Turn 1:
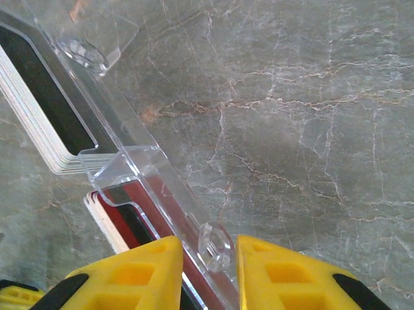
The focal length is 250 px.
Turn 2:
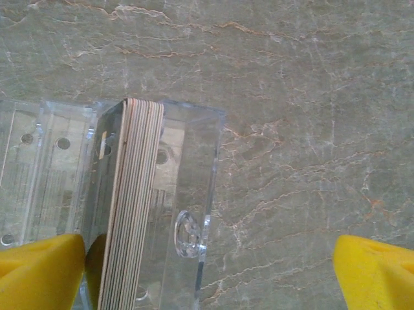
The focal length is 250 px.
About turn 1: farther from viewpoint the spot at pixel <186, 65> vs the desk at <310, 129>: The spot at pixel <186, 65>.
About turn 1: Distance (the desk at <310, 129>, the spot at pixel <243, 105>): 0.046 m.
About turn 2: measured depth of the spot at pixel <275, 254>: 0.214 m.
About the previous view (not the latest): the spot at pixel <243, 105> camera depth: 0.170 m.
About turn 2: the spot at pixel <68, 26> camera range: 0.166 m.
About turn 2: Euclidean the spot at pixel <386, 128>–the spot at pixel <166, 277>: 0.257 m.
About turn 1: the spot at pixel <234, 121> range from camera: 0.174 m.
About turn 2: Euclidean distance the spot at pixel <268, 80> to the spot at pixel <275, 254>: 0.148 m.
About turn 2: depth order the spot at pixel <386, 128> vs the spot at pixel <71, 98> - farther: The spot at pixel <386, 128>.
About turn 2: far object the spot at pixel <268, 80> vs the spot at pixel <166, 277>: The spot at pixel <268, 80>.
